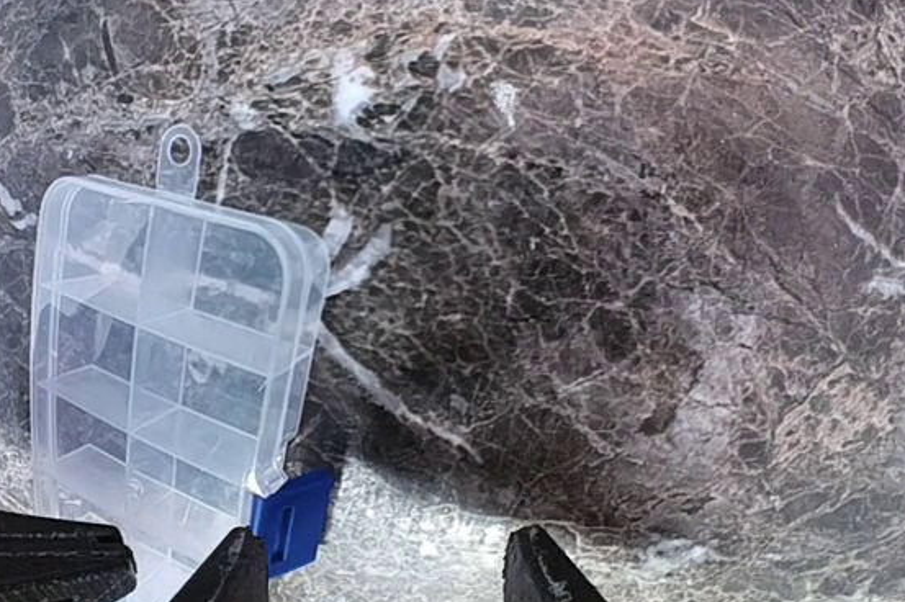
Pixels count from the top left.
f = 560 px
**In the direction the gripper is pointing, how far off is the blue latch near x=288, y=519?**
13 mm.

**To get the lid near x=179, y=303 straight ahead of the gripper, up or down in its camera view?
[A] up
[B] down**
[A] up

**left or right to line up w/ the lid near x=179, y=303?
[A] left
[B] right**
[A] left

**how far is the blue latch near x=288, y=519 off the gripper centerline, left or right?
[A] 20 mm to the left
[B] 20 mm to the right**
[A] 20 mm to the left

